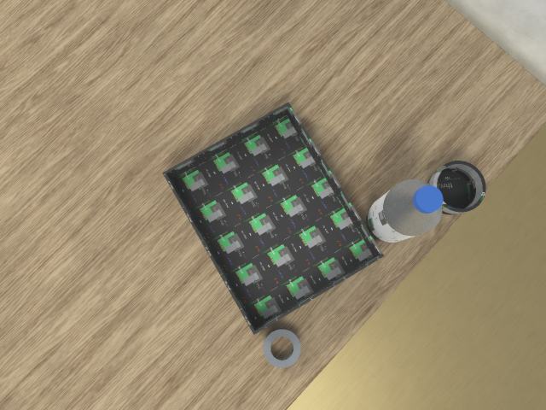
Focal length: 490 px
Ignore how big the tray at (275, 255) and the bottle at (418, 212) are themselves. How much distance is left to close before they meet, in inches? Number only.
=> 0.4
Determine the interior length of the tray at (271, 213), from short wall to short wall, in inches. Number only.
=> 9.9
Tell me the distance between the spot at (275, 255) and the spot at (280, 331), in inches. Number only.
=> 4.3
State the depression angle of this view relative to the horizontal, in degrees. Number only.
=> 81
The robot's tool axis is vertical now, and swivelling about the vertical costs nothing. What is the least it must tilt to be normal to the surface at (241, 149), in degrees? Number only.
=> 0
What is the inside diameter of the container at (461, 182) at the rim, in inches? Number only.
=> 2.6
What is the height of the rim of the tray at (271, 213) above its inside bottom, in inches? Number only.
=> 1.8
